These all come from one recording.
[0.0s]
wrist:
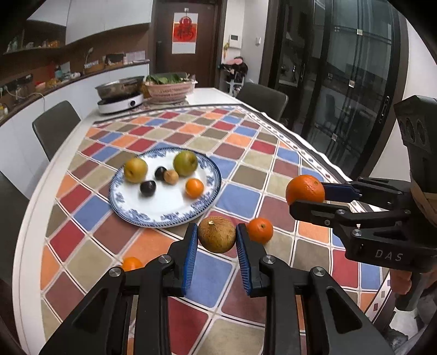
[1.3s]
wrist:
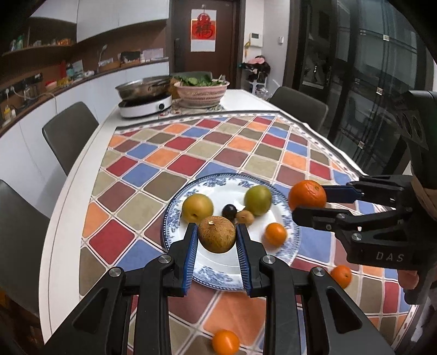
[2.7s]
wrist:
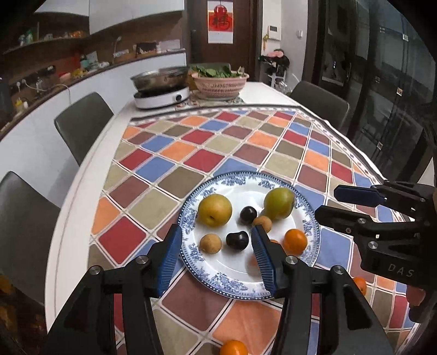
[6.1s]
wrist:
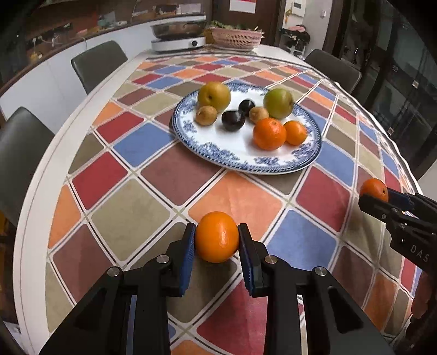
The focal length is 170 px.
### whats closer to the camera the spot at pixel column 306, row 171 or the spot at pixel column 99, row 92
spot at pixel column 306, row 171

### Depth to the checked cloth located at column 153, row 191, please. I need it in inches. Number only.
6.4

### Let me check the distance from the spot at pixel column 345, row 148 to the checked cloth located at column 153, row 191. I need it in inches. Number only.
11.7

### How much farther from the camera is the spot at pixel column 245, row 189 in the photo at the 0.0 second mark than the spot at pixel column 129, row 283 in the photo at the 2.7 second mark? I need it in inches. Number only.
10.3

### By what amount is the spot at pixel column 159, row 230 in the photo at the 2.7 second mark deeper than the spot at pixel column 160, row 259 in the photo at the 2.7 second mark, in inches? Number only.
6.3

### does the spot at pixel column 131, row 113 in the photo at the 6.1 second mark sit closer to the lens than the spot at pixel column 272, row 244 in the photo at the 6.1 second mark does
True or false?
False.

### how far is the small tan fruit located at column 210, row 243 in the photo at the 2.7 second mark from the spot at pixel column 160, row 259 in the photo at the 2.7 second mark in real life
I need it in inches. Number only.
5.0

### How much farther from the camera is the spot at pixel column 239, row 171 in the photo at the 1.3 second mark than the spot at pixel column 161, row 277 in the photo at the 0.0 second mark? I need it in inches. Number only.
11.7

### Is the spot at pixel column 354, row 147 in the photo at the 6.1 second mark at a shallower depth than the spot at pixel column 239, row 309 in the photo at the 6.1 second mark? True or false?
False.

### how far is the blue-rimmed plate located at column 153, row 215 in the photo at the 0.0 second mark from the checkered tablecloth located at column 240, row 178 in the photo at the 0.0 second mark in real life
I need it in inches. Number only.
7.4

